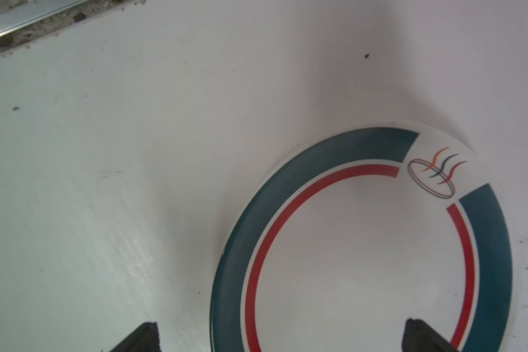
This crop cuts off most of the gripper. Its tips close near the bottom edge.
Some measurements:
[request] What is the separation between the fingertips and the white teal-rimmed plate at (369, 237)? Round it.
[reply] The white teal-rimmed plate at (369, 237) is 7 cm away.
